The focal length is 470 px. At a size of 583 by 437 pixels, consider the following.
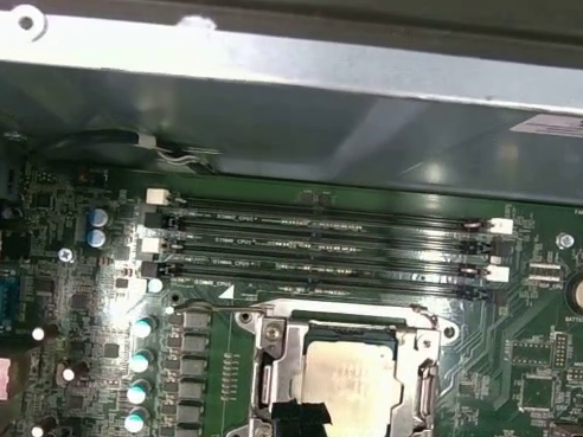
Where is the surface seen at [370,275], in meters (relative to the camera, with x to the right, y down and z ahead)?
(0.036, 0.026, 0.217)

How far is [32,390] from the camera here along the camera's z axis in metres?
0.20

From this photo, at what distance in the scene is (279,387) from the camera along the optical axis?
0.20 m

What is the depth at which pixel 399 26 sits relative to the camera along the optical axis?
6.8cm

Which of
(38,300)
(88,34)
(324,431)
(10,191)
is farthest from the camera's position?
(38,300)

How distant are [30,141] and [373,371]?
0.17m

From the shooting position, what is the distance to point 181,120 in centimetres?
14.4

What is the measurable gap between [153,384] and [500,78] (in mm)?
192

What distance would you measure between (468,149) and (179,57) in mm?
101

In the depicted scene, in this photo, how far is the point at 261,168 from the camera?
198 millimetres

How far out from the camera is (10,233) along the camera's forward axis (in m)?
0.19

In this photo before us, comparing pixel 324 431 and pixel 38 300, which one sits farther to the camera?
pixel 38 300

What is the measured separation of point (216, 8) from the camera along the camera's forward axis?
2.59 inches

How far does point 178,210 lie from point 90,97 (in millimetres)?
86

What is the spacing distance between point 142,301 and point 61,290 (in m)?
0.04

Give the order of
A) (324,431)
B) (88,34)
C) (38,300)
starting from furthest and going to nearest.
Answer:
(38,300) > (324,431) > (88,34)

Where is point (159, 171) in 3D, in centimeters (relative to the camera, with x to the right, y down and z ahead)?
(-6.0, -2.1, 21.3)

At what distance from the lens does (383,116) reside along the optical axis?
11.7 cm

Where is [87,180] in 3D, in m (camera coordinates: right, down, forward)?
(-0.093, -0.017, 0.210)

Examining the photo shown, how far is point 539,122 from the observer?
0.11 m

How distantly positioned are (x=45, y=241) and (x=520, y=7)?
20.4cm

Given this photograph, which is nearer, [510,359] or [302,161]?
[302,161]

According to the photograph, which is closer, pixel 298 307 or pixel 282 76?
pixel 282 76
